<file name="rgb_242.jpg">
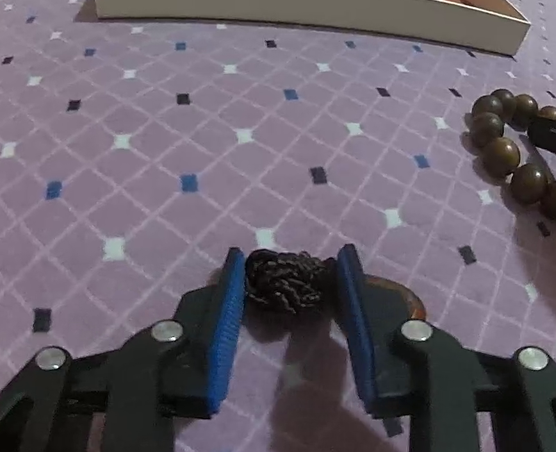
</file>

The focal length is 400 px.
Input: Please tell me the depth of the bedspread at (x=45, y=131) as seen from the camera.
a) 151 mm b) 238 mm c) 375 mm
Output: a
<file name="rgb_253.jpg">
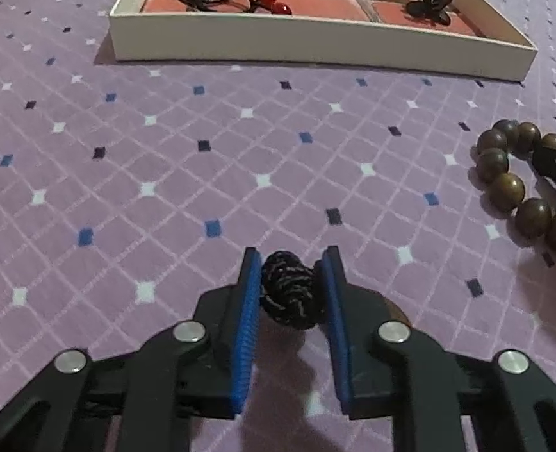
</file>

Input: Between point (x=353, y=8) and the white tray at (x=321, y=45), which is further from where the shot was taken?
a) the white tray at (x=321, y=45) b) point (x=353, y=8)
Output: b
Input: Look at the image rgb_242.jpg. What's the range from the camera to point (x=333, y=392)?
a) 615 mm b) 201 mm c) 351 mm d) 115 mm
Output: d
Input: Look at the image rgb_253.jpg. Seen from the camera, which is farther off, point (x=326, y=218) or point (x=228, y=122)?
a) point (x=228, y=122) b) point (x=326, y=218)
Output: a
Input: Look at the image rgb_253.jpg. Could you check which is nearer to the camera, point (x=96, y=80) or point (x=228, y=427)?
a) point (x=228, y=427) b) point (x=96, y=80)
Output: a
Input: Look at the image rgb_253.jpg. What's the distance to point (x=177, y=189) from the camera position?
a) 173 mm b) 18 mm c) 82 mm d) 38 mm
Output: a
